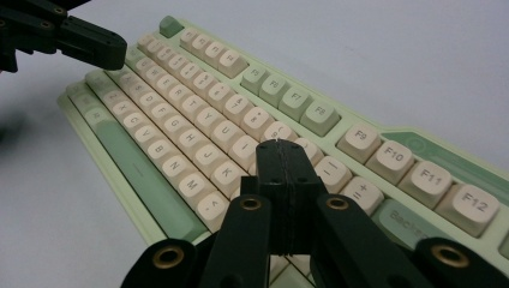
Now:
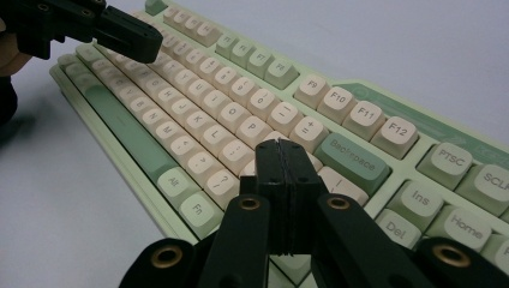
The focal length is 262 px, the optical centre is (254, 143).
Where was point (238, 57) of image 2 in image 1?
[268, 94]
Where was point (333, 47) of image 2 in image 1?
[367, 76]
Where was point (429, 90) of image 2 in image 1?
[484, 132]
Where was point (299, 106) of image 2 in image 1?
[345, 159]
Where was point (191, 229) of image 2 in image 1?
out of view
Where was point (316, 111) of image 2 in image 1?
[364, 165]
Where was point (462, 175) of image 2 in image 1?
out of view
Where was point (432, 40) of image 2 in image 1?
[481, 69]
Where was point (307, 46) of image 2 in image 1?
[339, 73]
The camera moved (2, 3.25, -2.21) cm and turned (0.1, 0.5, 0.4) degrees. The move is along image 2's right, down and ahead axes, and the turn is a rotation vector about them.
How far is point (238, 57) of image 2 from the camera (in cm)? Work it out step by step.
Same point in image 1: (268, 94)
Lens distortion: small
Without the rotation = (268, 94) rotated by (-0.1, -0.5, -0.4) degrees = (265, 94)
Disparity in y = 94 − 57 = 37 px
Pixels from centre = 94 − 143 = -49 px
Depth = (focal length × move down − pixels from centre × move ahead) ÷ disparity = (262 × 3.25 − (-49) × (-2.21)) ÷ 37 = (851.5 − 108.29) ÷ 37 = 743.21 ÷ 37 = 20.1 cm
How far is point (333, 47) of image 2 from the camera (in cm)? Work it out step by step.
Same point in image 1: (367, 76)
Lens distortion: small
Without the rotation = (367, 76) rotated by (-0.1, -0.5, -0.4) degrees = (364, 76)
Disparity in x = 364 − 333 = 31 px
Pixels from centre = 364 − 254 = 110 px
Depth = (focal length × move right − pixels from centre × move ahead) ÷ disparity = (262 × 2 − 110 × (-2.21)) ÷ 31 = (524 − (-243.1)) ÷ 31 = 767.1 ÷ 31 = 24.7 cm
